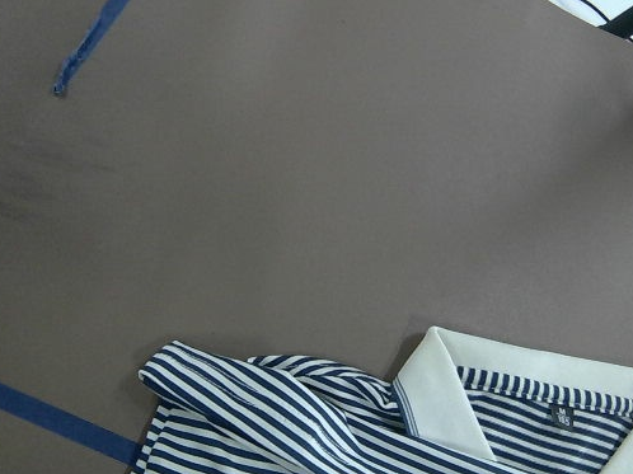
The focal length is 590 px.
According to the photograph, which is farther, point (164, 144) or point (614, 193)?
point (614, 193)

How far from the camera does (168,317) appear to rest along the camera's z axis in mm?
297

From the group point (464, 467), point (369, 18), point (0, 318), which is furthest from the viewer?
point (369, 18)

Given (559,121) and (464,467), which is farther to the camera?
(559,121)

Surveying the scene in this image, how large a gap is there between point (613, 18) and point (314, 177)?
15.93 inches

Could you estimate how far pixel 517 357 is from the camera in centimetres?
33.4

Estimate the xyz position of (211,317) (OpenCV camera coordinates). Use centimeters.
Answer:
(-5.4, 4.1, 30.3)

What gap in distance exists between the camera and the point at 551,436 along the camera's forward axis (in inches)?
12.77

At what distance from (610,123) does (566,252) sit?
0.377 feet

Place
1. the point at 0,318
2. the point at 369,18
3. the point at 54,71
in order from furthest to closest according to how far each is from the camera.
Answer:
the point at 369,18
the point at 54,71
the point at 0,318

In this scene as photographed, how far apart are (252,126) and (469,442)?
212 mm

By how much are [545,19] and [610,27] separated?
6.82 inches

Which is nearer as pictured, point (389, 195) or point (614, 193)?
point (389, 195)

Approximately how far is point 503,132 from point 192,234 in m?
0.22

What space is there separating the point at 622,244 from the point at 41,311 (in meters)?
0.35

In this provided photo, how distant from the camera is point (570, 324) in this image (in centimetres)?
35.9

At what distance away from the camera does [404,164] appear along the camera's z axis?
1.197 ft

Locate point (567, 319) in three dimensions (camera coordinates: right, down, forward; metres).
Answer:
(0.154, 0.051, 0.359)

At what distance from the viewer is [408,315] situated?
1.091ft

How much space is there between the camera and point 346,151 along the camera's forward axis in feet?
1.17

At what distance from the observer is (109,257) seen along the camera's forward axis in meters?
0.30

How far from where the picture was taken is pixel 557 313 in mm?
359

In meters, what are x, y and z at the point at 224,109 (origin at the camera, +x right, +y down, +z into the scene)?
(-0.053, -0.073, 0.344)
